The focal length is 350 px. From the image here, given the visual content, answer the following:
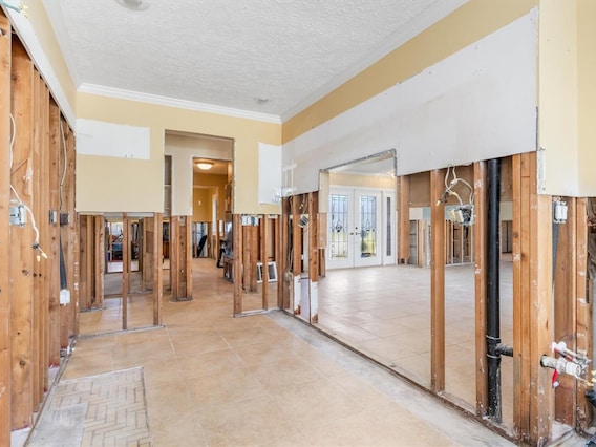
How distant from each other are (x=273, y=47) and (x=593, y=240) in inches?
112

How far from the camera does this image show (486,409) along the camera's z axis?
215 cm

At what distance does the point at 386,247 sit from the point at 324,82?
278 inches

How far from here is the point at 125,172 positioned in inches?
165

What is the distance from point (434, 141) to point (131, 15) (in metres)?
2.46

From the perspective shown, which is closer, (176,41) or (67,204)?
(176,41)

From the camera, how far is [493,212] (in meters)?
2.11

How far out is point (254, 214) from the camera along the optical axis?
16.1 feet

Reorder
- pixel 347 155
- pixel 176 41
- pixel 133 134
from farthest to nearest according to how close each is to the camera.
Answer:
pixel 133 134 → pixel 347 155 → pixel 176 41

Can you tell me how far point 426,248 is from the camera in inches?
393

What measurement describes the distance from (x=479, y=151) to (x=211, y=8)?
7.02 feet

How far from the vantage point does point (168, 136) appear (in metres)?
6.10

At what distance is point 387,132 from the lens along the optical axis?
9.74 ft

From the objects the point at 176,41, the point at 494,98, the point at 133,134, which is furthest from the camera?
the point at 133,134

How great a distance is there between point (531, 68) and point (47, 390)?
386 centimetres

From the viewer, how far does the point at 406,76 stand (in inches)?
109

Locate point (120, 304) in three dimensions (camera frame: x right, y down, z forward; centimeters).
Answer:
(-277, 127, 550)

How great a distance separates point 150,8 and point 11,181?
1.54 m

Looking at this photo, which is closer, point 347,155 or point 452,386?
point 452,386

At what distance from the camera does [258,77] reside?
370 cm

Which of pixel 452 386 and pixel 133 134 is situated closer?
pixel 452 386

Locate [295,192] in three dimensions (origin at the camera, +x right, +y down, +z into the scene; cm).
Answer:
(-3, -42, 470)

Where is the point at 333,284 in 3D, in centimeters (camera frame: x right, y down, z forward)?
(75, 129, 721)
